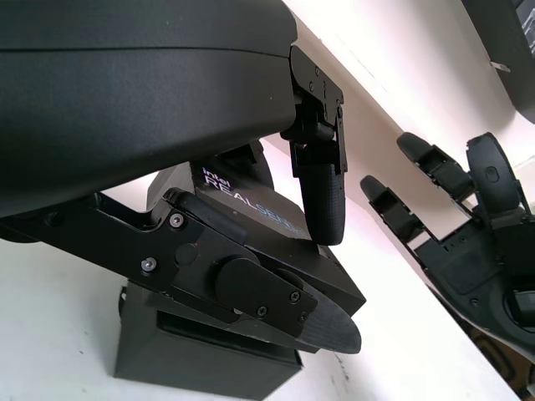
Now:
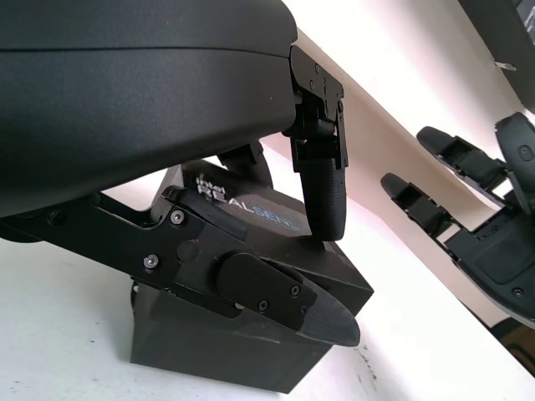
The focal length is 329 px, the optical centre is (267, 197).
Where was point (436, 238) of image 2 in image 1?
[407, 244]
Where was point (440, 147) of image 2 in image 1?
[418, 154]
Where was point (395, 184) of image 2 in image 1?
[374, 188]
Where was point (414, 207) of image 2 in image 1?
[389, 213]
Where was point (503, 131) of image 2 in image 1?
[473, 150]
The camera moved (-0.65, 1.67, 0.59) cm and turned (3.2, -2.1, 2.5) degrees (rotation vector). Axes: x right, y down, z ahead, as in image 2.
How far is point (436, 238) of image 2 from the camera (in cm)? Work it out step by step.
Match in image 1: (407, 244)
Lens distortion: small
Without the rotation = (407, 244) rotated by (-3.2, 2.1, -2.5) degrees = (425, 257)
Shift in y = 257 - 238 = 19 px
Pixels from centre = 257 - 197 = 60 px
Depth = (focal length * move down - pixels from centre * move ahead) / shift = (329 * 1.67 - 60 * 0.59) / 19 = (549.43 - 35.4) / 19 = 514.03 / 19 = 27.1 cm
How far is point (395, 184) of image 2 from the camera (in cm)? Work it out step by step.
Match in image 1: (374, 188)
Lens distortion: small
Without the rotation = (374, 188) rotated by (-3.2, 2.1, -2.5) degrees = (387, 201)
Shift in y = 201 - 184 = 17 px
Pixels from centre = 201 - 197 = 4 px
Depth = (focal length * move down - pixels from centre * move ahead) / shift = (329 * 1.67 - 4 * 0.59) / 17 = (549.43 - 2.36) / 17 = 547.07 / 17 = 32.2 cm
